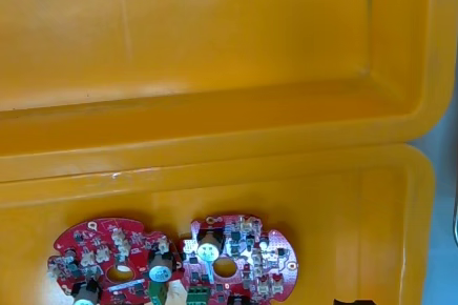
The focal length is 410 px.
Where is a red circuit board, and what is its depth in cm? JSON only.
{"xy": [118, 258], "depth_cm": 29.3}
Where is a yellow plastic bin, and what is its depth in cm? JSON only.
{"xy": [354, 0], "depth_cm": 25.7}
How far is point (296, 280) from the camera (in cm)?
30.6
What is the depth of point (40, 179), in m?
0.215
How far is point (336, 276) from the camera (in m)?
0.326
